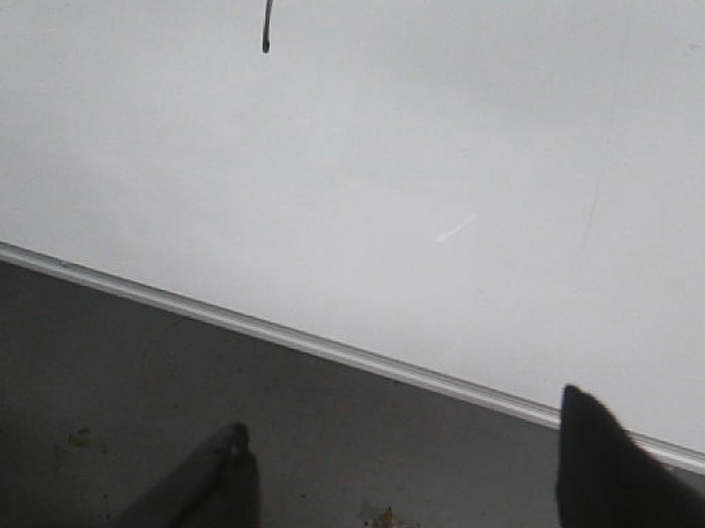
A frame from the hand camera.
- Looking down the gripper's axis, how far ahead of the tips is the whiteboard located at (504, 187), in cm? Format: JSON
- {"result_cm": 27.1}
- hmm, the whiteboard... left of my hand or right? Format: JSON
- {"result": "right"}
